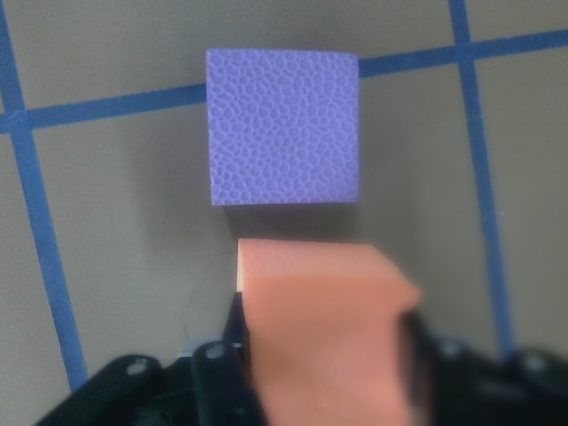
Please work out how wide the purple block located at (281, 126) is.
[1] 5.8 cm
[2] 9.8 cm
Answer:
1
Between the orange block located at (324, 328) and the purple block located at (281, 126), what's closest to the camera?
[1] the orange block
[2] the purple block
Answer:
1
